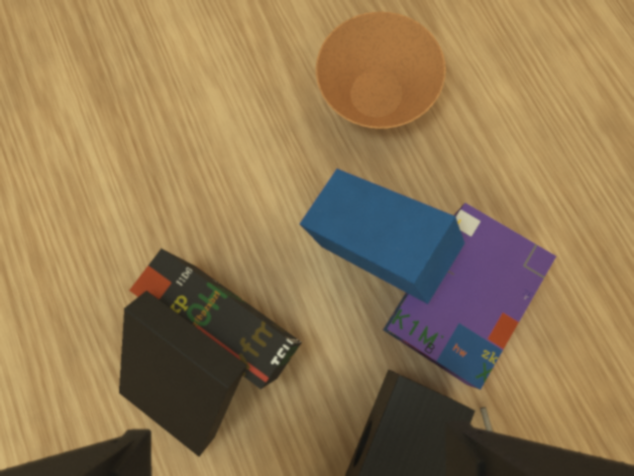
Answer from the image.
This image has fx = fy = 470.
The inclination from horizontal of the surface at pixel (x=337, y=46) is 57°.
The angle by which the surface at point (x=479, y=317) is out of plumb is 90°.
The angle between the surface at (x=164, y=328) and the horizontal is 38°.
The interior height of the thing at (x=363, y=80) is 3.5 centimetres.
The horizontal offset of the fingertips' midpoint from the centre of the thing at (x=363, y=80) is 22.8 centimetres.
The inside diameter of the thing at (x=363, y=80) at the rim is 8.9 centimetres.
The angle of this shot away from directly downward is 12°.
